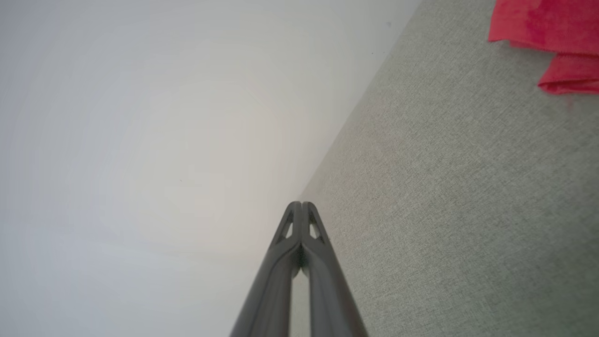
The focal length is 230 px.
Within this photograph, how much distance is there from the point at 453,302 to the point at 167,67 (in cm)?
59.5

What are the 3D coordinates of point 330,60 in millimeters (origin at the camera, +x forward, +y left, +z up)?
(541, -73, 296)

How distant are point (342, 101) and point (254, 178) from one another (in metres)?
0.352

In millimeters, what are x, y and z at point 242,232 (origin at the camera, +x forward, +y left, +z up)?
(869, 214, -177)

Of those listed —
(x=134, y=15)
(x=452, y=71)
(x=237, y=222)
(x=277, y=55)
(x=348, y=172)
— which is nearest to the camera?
(x=452, y=71)

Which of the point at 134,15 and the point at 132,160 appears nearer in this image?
the point at 134,15

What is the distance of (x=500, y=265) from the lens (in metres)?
0.128

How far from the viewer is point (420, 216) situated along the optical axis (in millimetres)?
185

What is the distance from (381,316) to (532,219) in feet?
0.434

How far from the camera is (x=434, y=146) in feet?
0.629

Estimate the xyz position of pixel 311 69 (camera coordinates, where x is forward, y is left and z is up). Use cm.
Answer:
(55.3, -2.9, 27.8)

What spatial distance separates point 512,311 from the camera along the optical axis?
0.117 meters

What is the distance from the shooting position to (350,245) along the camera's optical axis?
26.0 cm

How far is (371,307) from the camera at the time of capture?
0.208m

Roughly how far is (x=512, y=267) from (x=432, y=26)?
25.2 cm

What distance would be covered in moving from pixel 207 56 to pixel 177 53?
2.45 inches

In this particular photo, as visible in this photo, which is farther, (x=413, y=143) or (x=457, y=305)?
(x=413, y=143)

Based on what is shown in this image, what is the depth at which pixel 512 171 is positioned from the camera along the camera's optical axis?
13.4 cm

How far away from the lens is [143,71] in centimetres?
46.5

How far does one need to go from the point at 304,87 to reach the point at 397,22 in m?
0.243

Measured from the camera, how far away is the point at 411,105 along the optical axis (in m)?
0.235

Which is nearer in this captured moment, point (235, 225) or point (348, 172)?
point (348, 172)

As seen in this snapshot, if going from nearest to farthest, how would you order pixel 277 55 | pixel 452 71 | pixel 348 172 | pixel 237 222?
pixel 452 71 < pixel 348 172 < pixel 277 55 < pixel 237 222
